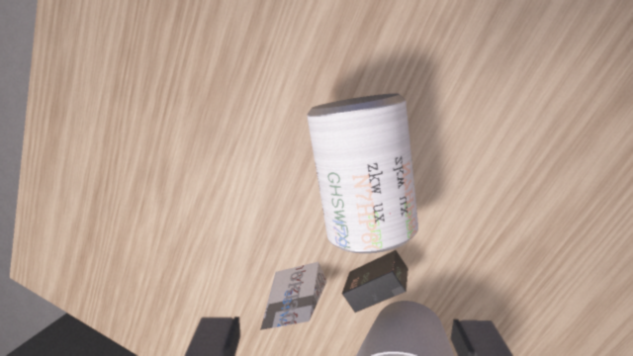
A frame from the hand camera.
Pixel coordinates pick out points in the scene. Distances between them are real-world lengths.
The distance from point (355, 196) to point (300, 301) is 134 millimeters.
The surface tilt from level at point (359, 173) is 5 degrees.
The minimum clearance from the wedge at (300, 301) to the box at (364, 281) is 27 millimeters.
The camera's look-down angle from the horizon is 67 degrees.
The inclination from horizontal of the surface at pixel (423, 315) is 79 degrees.
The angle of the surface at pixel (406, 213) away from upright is 33 degrees.
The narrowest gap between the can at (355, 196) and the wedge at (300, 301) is 59 millimeters.
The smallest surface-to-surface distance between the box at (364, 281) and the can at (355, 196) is 32 millimeters.
